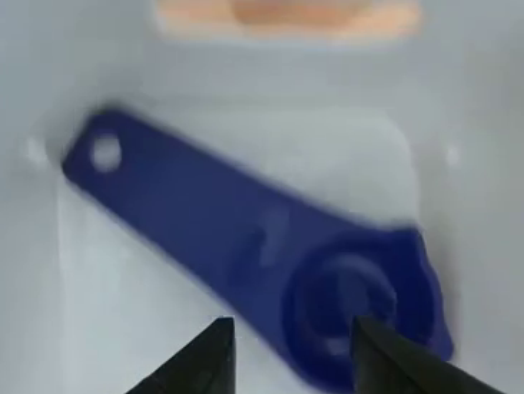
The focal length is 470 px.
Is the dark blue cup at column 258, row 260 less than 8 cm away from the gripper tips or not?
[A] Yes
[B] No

[A]

